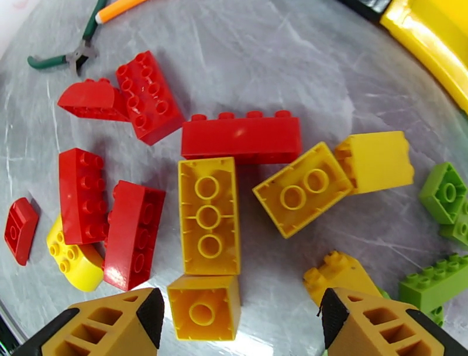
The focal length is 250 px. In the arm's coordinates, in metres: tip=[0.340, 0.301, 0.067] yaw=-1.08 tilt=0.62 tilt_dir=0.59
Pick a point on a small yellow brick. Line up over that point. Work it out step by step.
Small yellow brick: pixel (205, 307)
Spot straight below the gripper: (252, 270)
Gap right in the image ~ -0.022 m
Gap up in the image ~ -0.012 m
Image right, in the arm's axes = (cos(yaw), sin(yaw)) = (cos(-1.08), sin(-1.08)) = (0.471, -0.882)
Image up, in the arm's axes = (-sin(yaw), cos(yaw)) = (0.882, 0.471)
Move = gap right * image right + gap up * image up = -0.022 * (0.471, -0.882) + (-0.012) * (0.882, 0.471) = (-0.021, 0.014) m
Target = tip + move = (0.340, 0.301) + (-0.021, 0.014) = (0.319, 0.315) m
Distance to move = sqrt((-0.021)**2 + 0.014**2) = 0.025 m
Already lined up (within 0.02 m)? 0.025 >= 0.02, so no
